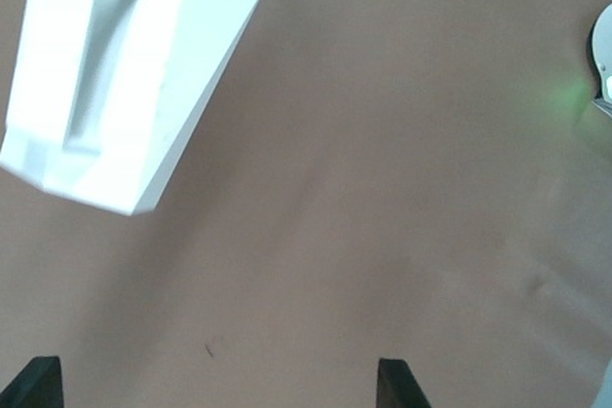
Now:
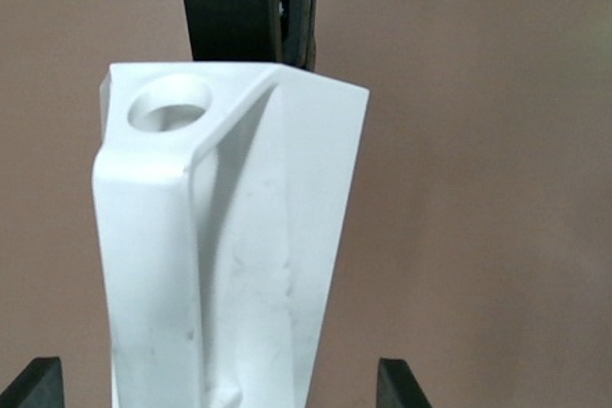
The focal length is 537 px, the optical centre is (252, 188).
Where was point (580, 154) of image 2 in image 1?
[473, 186]
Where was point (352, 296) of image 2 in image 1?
[242, 245]
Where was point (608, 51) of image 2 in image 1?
[524, 108]
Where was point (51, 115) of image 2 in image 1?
out of view
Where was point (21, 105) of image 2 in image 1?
out of view
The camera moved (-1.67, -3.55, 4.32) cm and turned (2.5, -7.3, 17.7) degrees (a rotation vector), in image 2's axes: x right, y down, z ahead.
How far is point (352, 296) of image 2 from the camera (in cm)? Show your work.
Same point in image 1: (242, 245)
Lens distortion: small
Without the rotation = (242, 245) rotated by (-2.5, 7.3, -17.7) degrees = (331, 259)
Disparity in y = 259 − 296 = -37 px
Pixels from centre = 259 − 188 = 71 px
Depth = (focal length × move down − pixels from centre × move ahead) / disparity = (537 × (-3.55) − 71 × 4.32) / (-37) = (-1906.35 − 306.72) / (-37) = -2213.07 / (-37) = 59.8 cm
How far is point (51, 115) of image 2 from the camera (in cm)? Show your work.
Same point in image 1: out of view, so can't triangulate
Depth by eye ≈ 61.5 cm
